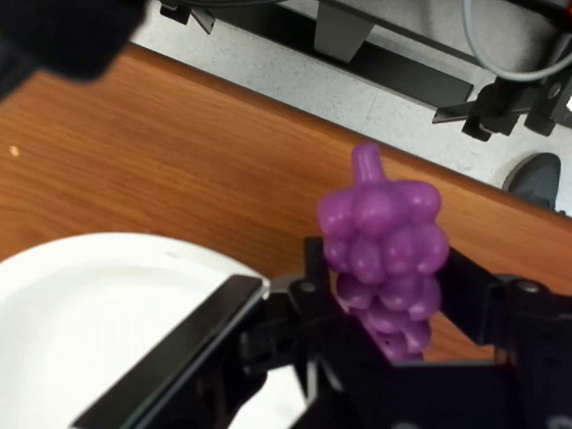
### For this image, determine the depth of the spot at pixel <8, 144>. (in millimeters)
That's 252 mm.

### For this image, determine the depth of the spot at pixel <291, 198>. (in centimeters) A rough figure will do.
Maybe 25 cm.

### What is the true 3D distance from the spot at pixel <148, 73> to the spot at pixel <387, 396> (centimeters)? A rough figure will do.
I get 22 cm.

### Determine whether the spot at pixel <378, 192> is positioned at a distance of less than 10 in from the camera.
yep

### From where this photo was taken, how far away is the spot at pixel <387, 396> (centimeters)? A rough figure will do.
It's 8 cm away.

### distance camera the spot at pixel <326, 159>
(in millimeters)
About 248 mm from the camera.

